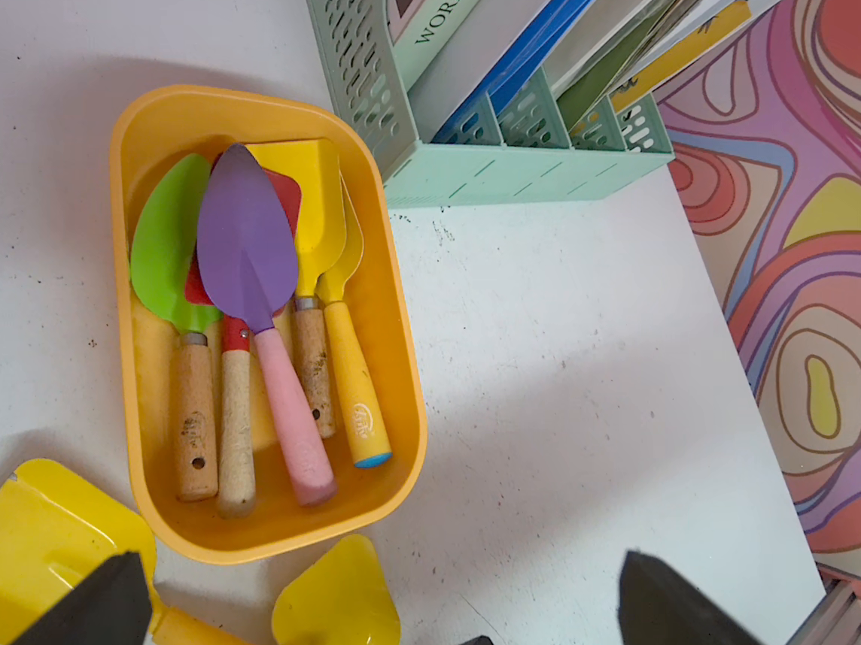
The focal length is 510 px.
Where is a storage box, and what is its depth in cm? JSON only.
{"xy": [409, 357], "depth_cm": 31.7}
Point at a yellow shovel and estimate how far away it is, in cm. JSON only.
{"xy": [343, 613], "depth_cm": 30.8}
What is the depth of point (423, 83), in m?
0.393
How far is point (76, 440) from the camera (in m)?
0.275
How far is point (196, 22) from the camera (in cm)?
38.3
